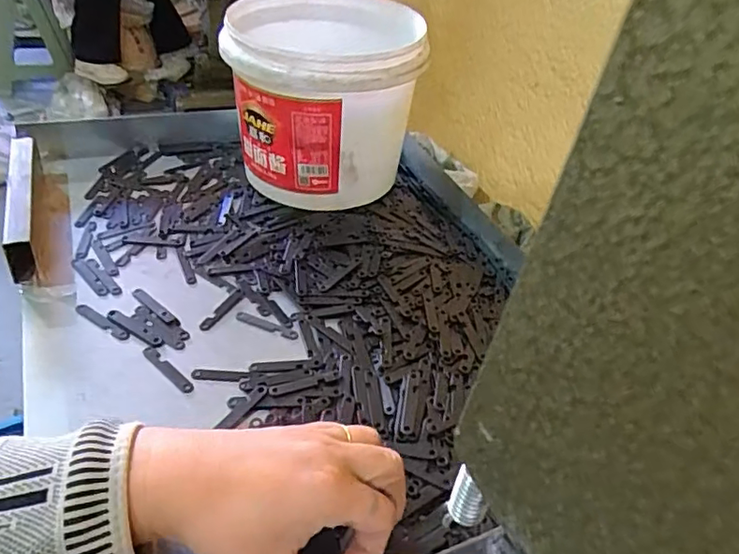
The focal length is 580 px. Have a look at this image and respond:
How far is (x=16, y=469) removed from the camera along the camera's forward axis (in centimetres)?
26.3

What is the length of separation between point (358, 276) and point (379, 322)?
0.053 meters

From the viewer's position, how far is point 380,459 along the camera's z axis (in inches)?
12.15

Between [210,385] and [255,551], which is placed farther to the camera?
[210,385]

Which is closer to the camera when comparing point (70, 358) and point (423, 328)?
point (70, 358)

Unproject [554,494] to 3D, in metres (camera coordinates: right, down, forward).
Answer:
(0.025, 0.030, 0.082)

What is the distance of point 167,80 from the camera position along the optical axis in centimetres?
230.9

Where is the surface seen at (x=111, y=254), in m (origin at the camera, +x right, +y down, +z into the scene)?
(-0.218, -0.019, 0.481)

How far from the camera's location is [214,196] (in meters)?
0.570

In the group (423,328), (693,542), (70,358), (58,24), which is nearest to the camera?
(693,542)

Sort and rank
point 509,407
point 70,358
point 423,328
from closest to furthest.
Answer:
point 509,407
point 70,358
point 423,328

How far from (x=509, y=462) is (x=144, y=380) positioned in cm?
34.9

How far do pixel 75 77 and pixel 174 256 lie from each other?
2.019 metres

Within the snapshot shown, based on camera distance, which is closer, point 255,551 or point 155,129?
point 255,551

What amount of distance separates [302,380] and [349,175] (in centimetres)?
22.0

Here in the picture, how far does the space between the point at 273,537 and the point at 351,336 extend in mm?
197

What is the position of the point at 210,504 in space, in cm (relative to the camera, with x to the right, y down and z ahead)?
(-7.2, 10.3, 25.9)

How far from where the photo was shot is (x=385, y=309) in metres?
0.470

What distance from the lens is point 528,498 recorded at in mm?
87

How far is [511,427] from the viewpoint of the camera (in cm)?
8.8

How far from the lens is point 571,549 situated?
8.1 centimetres

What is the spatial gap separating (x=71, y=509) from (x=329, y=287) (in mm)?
270

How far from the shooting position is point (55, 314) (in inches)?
16.70
